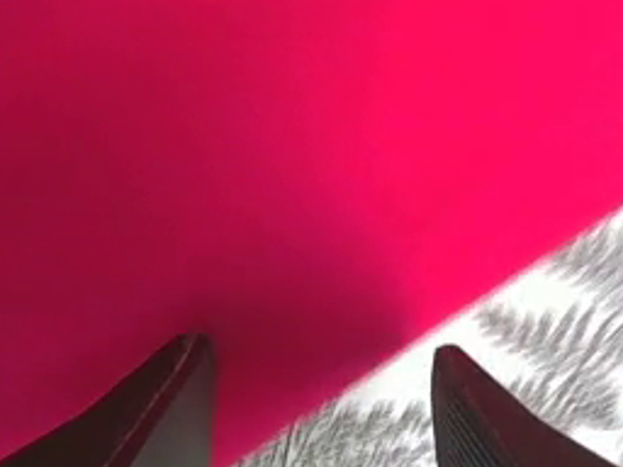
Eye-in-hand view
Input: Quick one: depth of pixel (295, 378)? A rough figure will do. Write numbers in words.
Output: one hundred sixty-seven millimetres
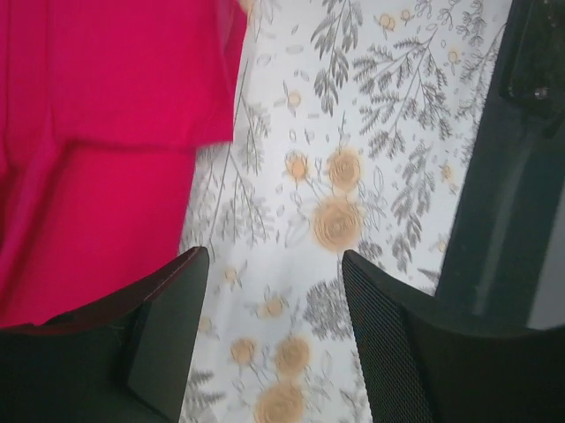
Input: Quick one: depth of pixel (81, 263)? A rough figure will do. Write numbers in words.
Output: two hundred millimetres
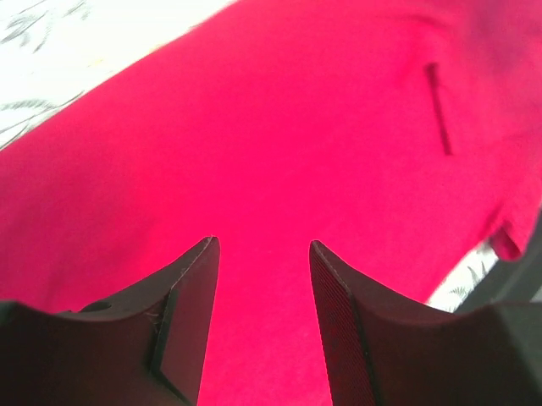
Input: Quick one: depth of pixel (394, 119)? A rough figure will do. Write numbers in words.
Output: two hundred eighty-nine millimetres
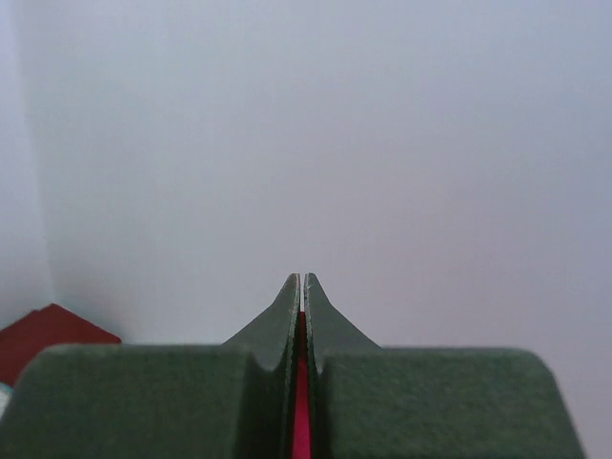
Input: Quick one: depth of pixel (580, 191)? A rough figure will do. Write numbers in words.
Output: four hundred eighteen millimetres
